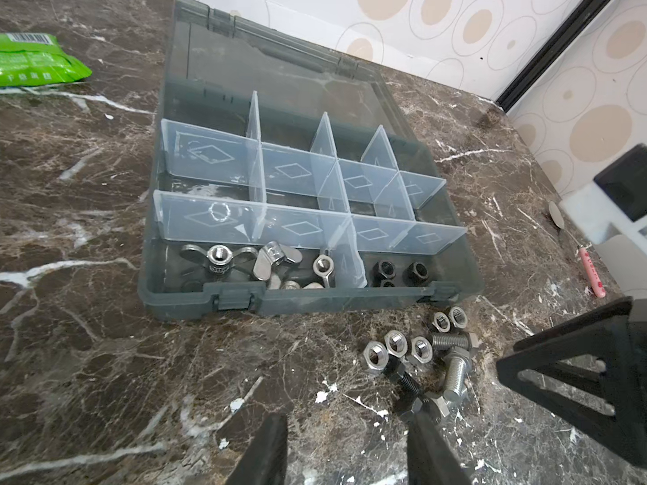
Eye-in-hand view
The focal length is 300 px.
As viewed by the camera, the green packet sits, relative to the gripper fingers, on the left.
Direction to move the gripper sideways, toward the organiser box near (315,308): left.
Vertical direction in the photo, the green packet to the organiser box near (315,308): down.
